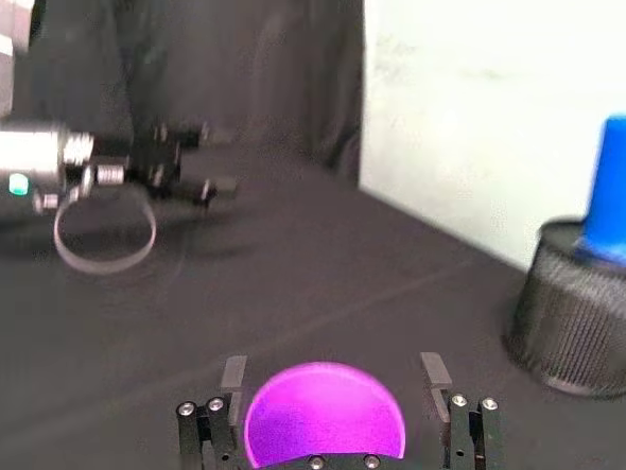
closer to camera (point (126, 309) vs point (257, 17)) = point (126, 309)
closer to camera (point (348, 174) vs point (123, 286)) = point (123, 286)
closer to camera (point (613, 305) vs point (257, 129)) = point (613, 305)
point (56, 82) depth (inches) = 26.6
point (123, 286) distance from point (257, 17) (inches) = 24.8
